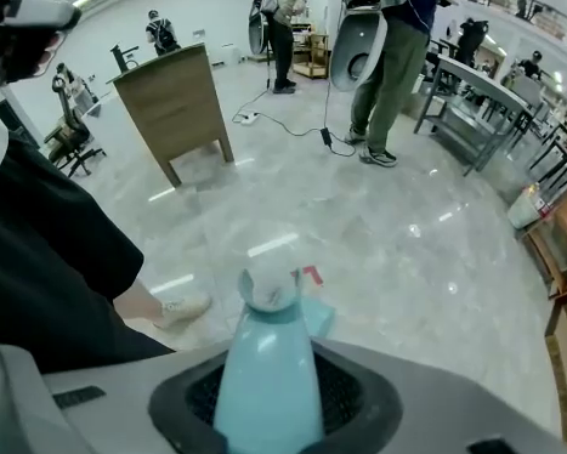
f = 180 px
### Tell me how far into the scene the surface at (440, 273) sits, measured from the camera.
73.6 centimeters

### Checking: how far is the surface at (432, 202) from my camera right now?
99.5 centimeters

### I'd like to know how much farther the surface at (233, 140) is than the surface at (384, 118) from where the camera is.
50.1 centimeters

